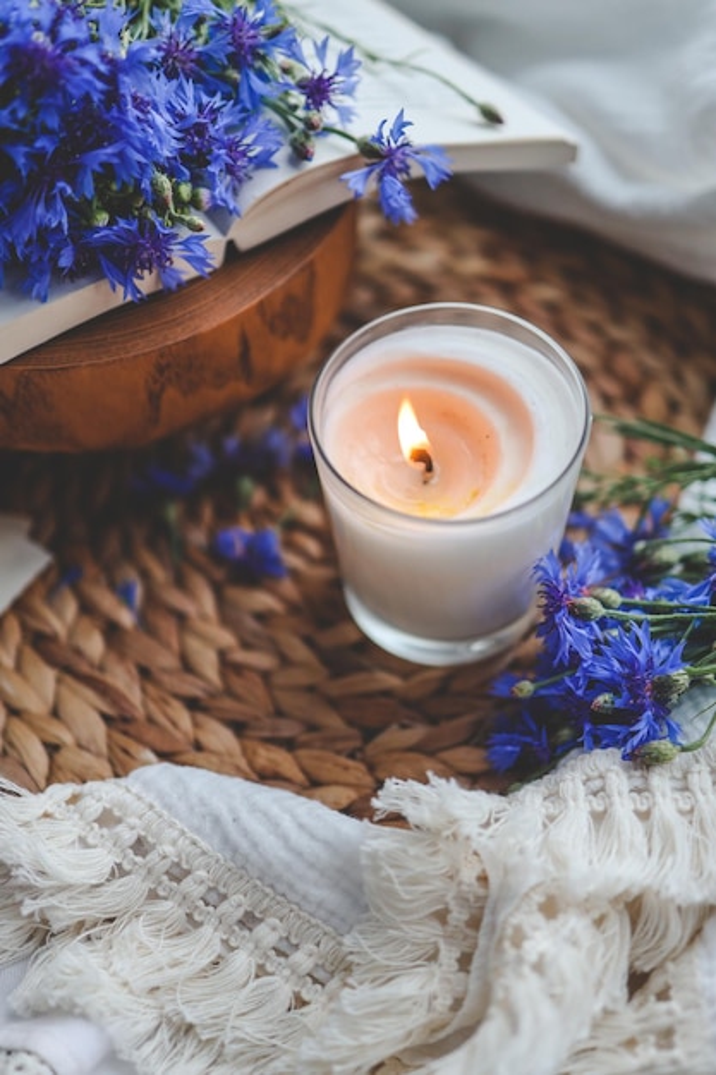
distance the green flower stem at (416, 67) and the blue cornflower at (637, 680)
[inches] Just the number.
8.4
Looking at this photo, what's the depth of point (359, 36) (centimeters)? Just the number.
62.1
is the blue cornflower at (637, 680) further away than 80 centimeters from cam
no
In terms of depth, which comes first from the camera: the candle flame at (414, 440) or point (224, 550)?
candle flame at (414, 440)
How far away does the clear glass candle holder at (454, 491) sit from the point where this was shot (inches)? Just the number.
21.7
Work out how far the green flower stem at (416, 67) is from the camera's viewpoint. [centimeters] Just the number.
59.7
